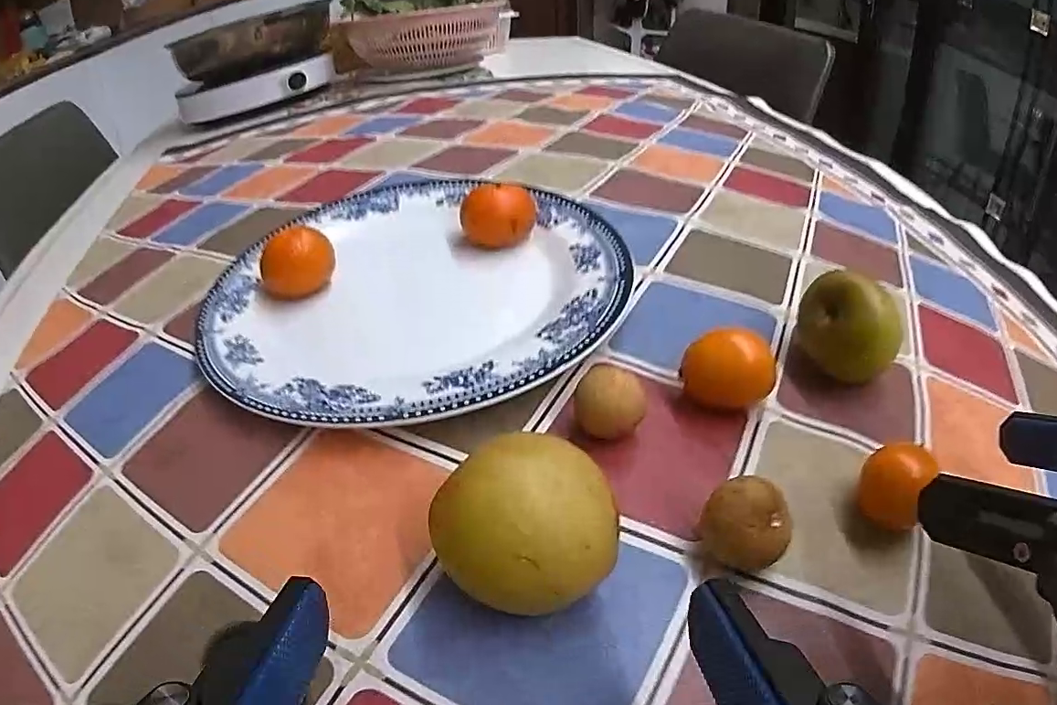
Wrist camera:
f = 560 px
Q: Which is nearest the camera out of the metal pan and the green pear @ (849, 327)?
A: green pear
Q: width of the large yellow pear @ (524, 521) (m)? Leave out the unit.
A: 0.047
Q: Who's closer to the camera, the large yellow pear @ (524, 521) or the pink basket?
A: large yellow pear
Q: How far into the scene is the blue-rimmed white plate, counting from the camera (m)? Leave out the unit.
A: 0.249
